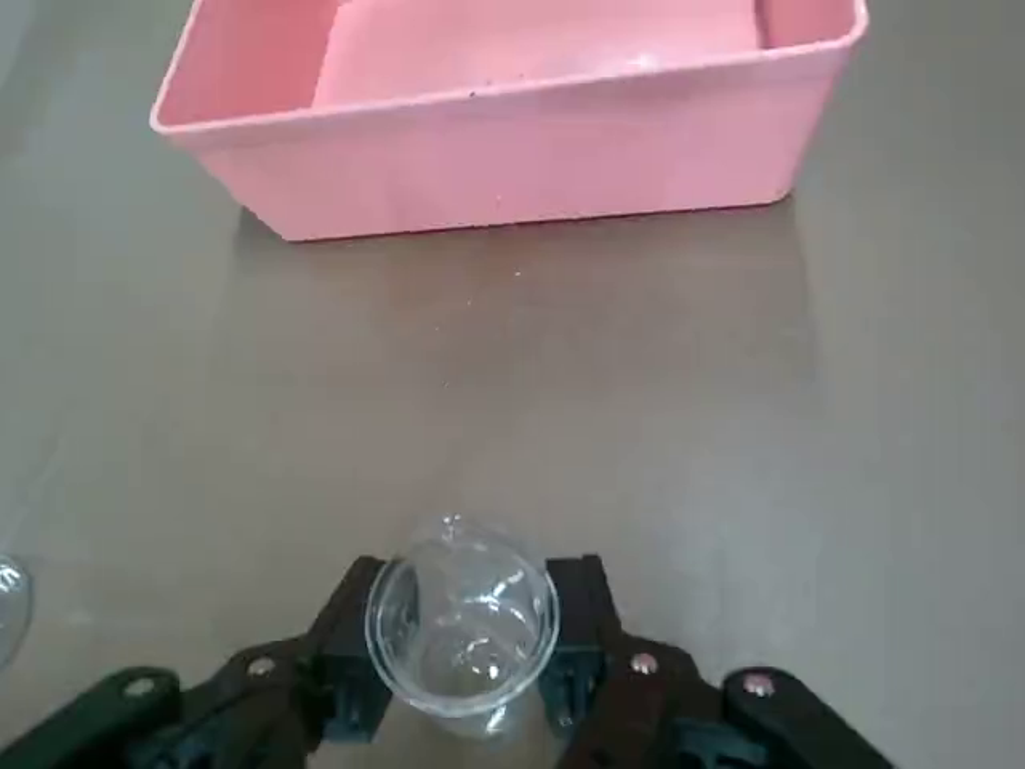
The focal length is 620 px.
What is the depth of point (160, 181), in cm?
43.3
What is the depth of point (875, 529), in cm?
25.8
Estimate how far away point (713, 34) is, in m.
0.38
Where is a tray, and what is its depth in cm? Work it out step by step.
Location: (513, 111)
Endpoints: (151, 120), (817, 120)
Size in the image = 817 − 151 = 666 px
True size ≈ 30.9 cm
Distance = focal length × true size / size in the image = 620 × 30.9 / 666 = 28.8 cm
